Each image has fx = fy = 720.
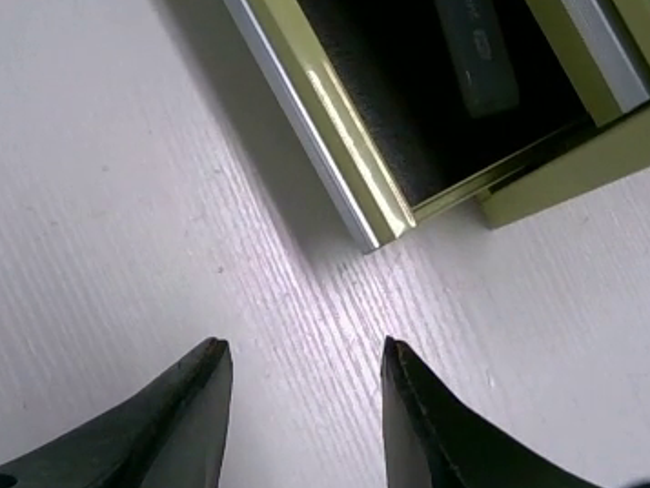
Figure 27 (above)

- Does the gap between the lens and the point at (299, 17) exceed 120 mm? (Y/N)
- Y.
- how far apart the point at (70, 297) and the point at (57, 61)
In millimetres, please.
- 101 mm.
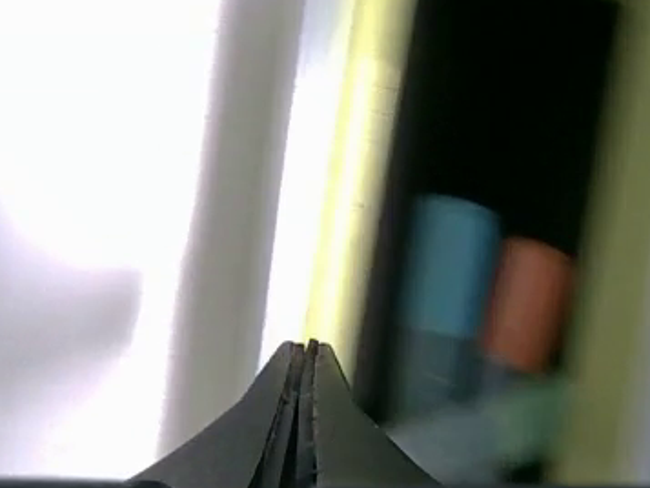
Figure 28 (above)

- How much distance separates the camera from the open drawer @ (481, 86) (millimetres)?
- 256 mm.
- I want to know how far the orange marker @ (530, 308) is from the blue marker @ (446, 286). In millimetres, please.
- 30 mm.
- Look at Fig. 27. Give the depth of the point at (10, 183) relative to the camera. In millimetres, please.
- 299 mm.
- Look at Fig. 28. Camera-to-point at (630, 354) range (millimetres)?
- 177 mm.
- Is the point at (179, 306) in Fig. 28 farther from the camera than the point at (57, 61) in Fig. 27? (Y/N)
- N.
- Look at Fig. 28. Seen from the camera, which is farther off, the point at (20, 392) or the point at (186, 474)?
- The point at (20, 392).
